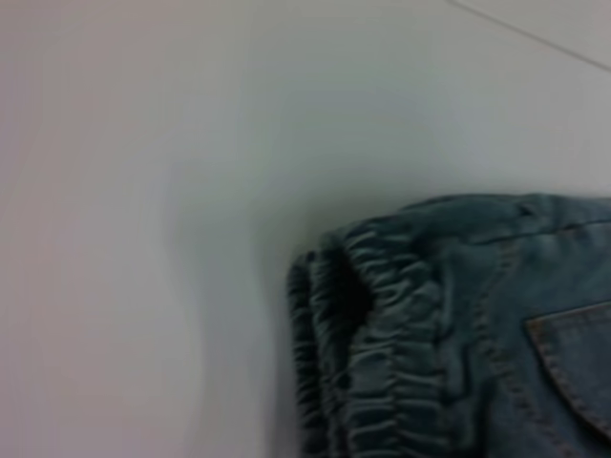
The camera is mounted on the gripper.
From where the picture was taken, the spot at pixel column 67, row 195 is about 0.218m away.
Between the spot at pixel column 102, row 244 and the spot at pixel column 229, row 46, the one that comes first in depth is the spot at pixel column 102, row 244.
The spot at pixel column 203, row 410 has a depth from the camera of 0.214m.
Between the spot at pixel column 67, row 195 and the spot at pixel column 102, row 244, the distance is 0.023m.
